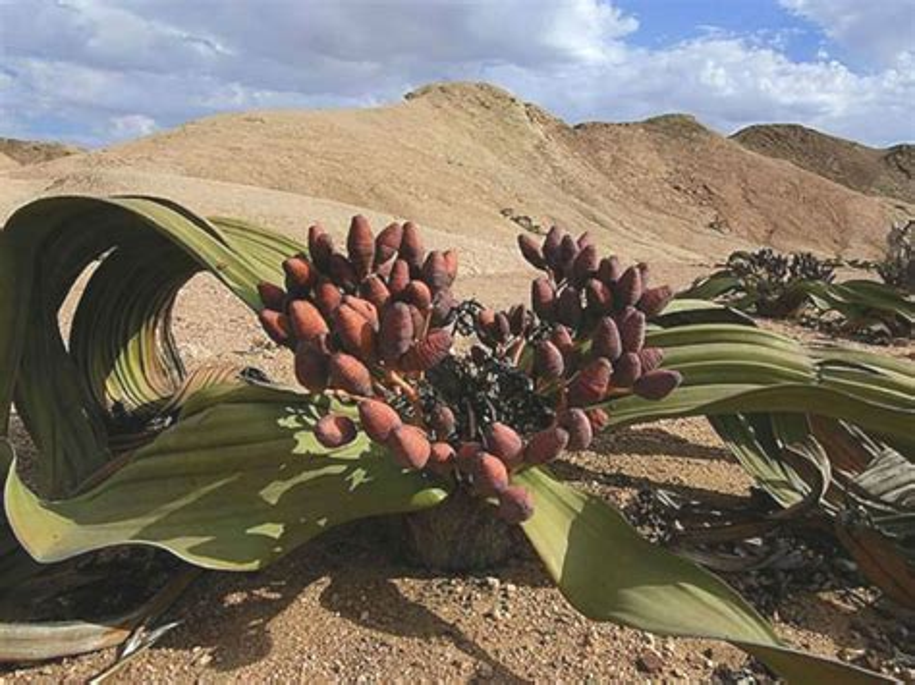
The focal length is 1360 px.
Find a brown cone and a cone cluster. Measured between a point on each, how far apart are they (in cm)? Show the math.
Brown cone: at (360, 246), depth ≈ 130.8 cm
Cone cluster: at (477, 390), depth ≈ 129.6 cm
Offset across the image ≈ 17.8 cm
Depth offset = 130.8 - 129.6 = 1.2 cm
Straight-line distance = √(offset across the image² + depth offset²) = √(17.8² + 1.2²) = 17.8 cm
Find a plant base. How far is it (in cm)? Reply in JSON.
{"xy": [460, 535], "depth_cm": 135.6}
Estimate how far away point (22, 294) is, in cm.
141.4
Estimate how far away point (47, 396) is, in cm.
147.2
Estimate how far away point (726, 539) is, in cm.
141.3
